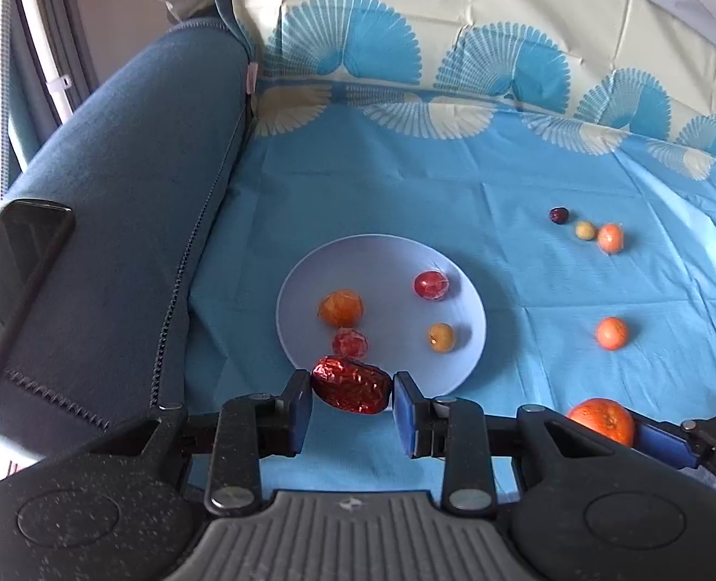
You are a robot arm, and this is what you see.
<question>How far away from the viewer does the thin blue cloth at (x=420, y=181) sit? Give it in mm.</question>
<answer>It's about 536 millimeters away.</answer>
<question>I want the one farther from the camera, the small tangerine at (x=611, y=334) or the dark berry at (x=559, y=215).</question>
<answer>The dark berry is farther.</answer>
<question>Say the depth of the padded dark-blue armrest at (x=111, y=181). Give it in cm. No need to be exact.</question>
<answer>About 29 centimeters.</answer>
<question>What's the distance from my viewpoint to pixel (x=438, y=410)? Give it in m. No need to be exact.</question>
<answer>Pixel (x=438, y=410) sits about 0.10 meters away.</answer>
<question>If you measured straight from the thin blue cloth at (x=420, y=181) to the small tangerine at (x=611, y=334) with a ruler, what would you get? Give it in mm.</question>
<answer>Just about 317 millimeters.</answer>
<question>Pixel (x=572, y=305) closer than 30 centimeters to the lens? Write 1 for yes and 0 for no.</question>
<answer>0</answer>
